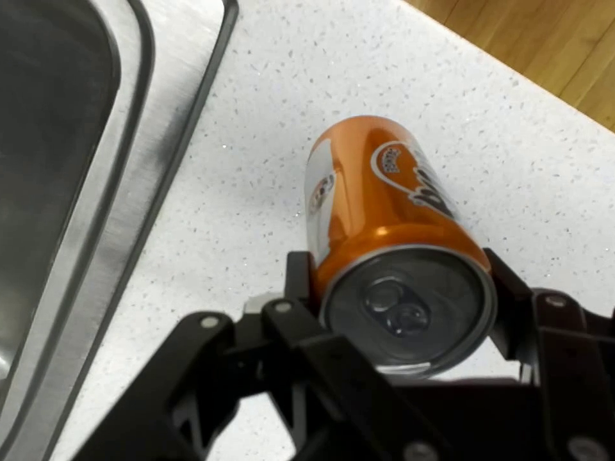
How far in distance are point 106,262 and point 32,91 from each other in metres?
0.185

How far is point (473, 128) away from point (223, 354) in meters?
0.244

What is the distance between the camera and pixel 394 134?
0.622 feet

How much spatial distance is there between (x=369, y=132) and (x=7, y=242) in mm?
416

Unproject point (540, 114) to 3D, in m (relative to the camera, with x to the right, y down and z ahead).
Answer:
(0.147, -0.074, 0.296)

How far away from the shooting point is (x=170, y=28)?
0.262 metres

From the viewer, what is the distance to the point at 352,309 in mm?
142

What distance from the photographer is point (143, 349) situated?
358mm

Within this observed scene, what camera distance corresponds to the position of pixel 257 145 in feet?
0.970

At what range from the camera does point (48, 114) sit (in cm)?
40.3

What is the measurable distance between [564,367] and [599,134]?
0.891ft

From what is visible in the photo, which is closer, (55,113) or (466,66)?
(466,66)

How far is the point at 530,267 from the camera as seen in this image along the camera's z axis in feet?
1.124

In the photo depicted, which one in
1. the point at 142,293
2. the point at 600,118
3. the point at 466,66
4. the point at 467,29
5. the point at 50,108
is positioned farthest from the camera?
the point at 600,118

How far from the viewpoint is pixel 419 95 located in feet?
0.942

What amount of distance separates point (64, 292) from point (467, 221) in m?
0.289

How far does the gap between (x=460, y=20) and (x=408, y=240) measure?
1.052 metres

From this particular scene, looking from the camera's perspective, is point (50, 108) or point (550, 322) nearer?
point (550, 322)

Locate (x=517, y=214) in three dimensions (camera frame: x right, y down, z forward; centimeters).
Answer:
(14.5, -1.1, 32.4)

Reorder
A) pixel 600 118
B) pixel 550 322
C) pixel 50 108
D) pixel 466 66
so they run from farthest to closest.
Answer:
pixel 600 118 → pixel 50 108 → pixel 466 66 → pixel 550 322

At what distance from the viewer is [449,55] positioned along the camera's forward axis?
0.278m

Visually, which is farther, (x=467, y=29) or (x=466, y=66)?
(x=467, y=29)

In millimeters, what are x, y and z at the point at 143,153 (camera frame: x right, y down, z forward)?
(-102, -48, 291)
